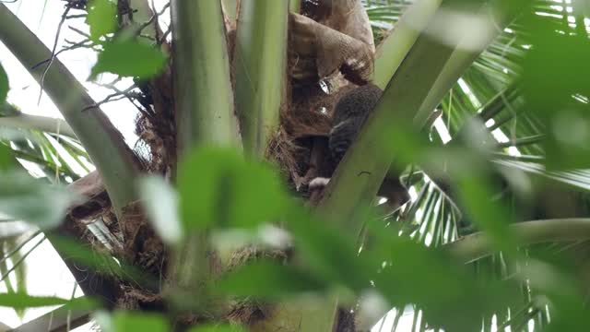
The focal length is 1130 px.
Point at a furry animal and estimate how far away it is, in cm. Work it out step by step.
Position in the image: (348, 134)
Endpoints: (344, 94), (390, 211)
Size in pixels = sqrt((390 - 344)^2 + (211 - 94)^2) = 126 px
Real size: about 32.0 cm
Depth = focal length * real size / size in pixels = 1130 * 32.0 / 126 = 287.0 cm
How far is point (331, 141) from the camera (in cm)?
274.9
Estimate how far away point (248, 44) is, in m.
2.56
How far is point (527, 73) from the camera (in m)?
1.20
